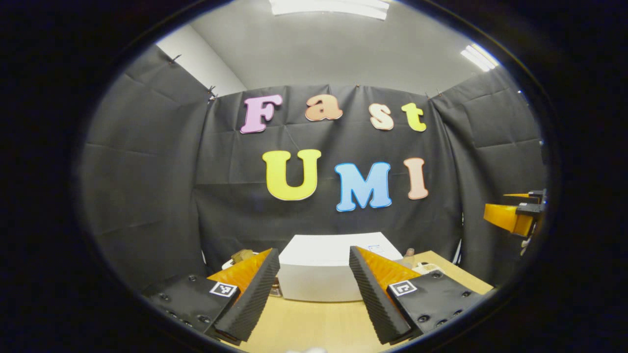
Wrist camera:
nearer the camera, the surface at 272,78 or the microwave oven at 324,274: the microwave oven at 324,274
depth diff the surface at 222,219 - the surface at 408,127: -19 centimetres
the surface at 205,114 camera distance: 95 centimetres
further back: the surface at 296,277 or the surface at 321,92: the surface at 321,92
